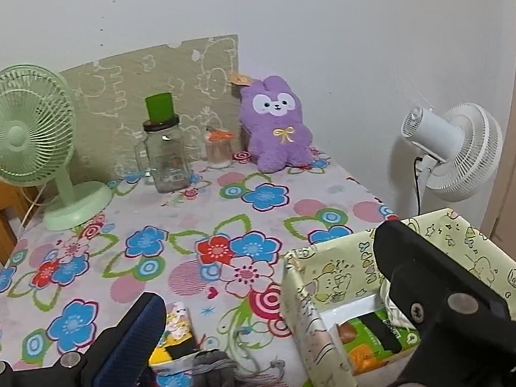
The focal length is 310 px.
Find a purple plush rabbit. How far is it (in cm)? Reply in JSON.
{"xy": [275, 126], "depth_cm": 59.7}
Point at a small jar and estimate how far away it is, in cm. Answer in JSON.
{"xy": [220, 150], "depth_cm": 62.8}
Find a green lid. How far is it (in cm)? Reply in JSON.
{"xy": [159, 107], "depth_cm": 49.3}
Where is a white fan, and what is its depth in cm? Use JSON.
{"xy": [460, 150], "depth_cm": 69.6}
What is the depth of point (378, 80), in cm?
75.8
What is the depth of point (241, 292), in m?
0.348
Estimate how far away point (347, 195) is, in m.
0.527
